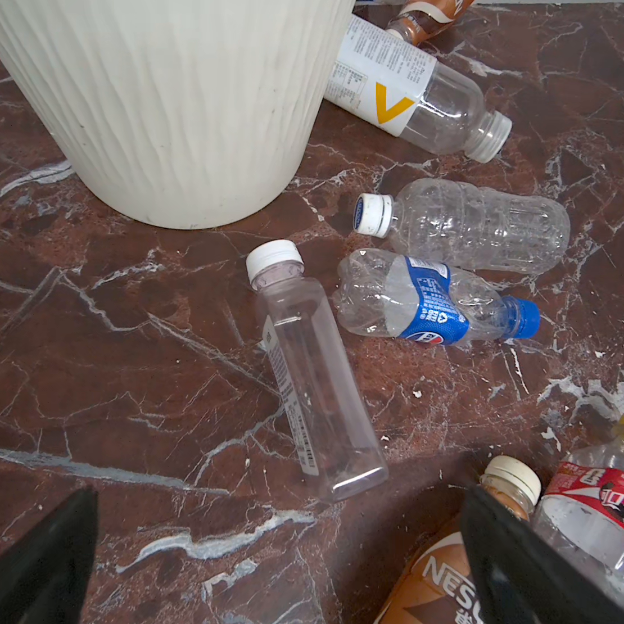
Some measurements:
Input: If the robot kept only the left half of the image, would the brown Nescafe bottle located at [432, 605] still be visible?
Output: no
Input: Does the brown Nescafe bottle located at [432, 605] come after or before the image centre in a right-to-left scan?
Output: before
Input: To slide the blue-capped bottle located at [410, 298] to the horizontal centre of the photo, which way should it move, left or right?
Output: left
